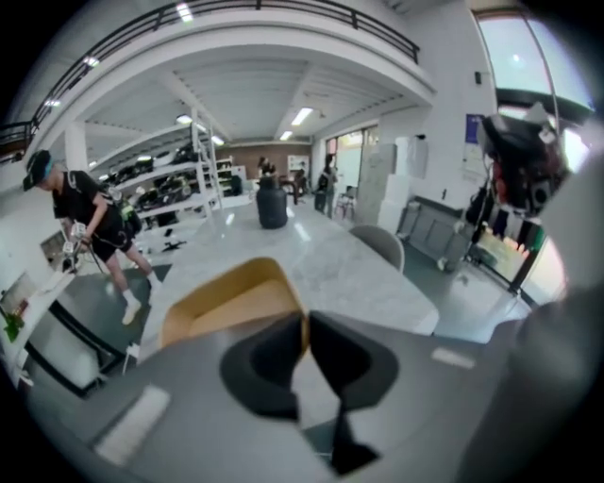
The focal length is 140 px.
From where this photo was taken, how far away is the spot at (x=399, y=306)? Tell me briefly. Around 0.8 feet.
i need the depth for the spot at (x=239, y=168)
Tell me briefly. About 17.4 feet.
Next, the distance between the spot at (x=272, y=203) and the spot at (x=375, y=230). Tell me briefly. Close to 1.3 feet.
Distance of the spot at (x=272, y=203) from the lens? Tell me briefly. Somewhere near 1.8 feet.
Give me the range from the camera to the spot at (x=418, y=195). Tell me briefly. Somewhere near 5.8 feet.
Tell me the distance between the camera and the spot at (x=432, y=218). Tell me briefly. Looks like 5.2 feet.
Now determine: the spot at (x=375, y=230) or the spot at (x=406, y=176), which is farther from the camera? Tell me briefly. It would be the spot at (x=406, y=176).
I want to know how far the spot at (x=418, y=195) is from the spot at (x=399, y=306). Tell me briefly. My estimate is 7.6 feet.
